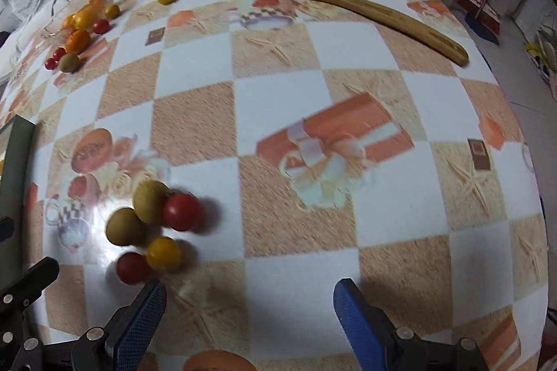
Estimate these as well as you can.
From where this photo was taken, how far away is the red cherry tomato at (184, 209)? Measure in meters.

The red cherry tomato at (184, 209) is at a depth of 0.135 m.

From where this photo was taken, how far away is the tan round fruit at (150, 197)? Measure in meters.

The tan round fruit at (150, 197) is at a depth of 0.138 m.

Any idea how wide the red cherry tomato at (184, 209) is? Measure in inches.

The breadth of the red cherry tomato at (184, 209) is about 0.9 in.

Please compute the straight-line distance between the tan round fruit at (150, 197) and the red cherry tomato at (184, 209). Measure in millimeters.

Measured in 3D, the distance from the tan round fruit at (150, 197) to the red cherry tomato at (184, 209) is 23 mm.

